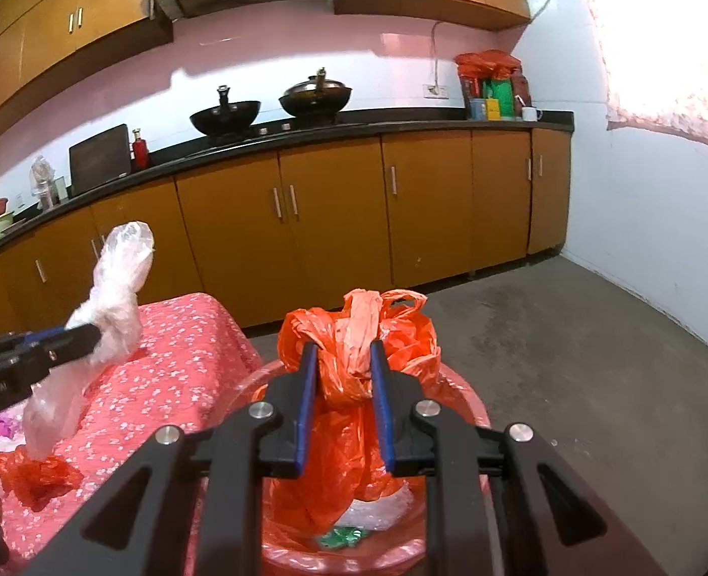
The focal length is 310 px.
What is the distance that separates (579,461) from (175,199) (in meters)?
1.497

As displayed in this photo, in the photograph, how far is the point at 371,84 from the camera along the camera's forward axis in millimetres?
1422

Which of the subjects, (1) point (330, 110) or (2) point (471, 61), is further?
(2) point (471, 61)

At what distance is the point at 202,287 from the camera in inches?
42.97

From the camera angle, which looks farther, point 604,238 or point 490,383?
point 604,238

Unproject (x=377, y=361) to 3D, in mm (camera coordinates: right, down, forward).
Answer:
(8, 26, 107)

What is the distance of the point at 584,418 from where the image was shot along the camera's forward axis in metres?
0.679

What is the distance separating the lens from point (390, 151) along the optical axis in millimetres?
1071

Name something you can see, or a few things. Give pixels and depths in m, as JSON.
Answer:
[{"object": "crumpled orange plastic bag", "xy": [361, 350], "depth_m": 0.121}, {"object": "round pink plastic tub", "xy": [472, 400], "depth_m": 0.283}]

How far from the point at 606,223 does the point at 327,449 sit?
178.5 cm

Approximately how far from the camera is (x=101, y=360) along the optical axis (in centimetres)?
13.8

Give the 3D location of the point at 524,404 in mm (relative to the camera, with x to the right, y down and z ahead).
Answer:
(521, 357, 794)

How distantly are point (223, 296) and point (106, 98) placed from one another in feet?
4.419

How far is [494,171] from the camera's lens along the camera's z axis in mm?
1217

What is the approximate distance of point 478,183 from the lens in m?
1.223

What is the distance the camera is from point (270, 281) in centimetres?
116.1

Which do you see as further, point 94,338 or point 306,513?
point 94,338

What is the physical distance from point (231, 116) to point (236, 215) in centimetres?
41.6
